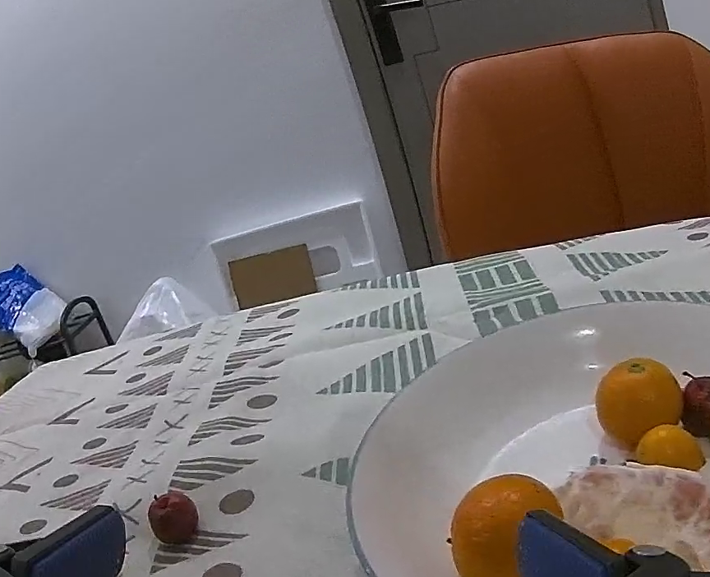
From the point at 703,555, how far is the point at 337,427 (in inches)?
7.98

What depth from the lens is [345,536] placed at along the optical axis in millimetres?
244

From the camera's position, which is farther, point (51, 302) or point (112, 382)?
point (51, 302)

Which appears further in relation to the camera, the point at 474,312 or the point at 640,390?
the point at 474,312

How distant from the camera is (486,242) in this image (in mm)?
663

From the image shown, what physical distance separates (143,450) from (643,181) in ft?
2.157

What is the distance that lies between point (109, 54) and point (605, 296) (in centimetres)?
168.7

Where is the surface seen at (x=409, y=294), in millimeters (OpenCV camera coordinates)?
(42, 4, 474)

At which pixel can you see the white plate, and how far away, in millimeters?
[465, 390], 276 millimeters

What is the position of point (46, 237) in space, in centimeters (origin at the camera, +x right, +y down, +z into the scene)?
(-101.7, -19.2, 185.8)

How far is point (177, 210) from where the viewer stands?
5.882ft

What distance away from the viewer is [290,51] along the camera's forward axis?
160.1cm

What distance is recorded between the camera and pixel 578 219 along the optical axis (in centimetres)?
71.0

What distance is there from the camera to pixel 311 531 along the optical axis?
0.252 metres

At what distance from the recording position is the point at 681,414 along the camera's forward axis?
0.761 ft

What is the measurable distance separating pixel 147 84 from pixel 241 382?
1517 mm

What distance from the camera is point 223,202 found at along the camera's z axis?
5.812 feet
